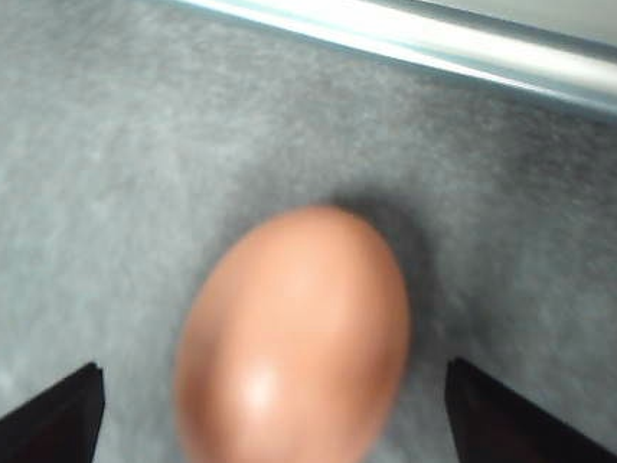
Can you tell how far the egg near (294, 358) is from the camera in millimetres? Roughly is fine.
I'd say 118 mm.
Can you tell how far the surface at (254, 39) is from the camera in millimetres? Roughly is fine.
I'd say 167 mm.
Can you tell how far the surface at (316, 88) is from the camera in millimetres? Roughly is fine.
I'd say 162 mm.
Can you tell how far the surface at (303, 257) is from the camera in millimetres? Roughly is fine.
I'd say 123 mm.
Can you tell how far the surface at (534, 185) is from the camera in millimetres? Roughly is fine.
I'd say 151 mm.
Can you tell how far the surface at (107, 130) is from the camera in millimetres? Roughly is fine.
I'd say 166 mm.
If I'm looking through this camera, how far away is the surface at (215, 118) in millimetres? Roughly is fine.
Close to 163 mm.
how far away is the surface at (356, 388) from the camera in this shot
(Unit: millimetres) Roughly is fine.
It's roughly 120 mm from the lens.
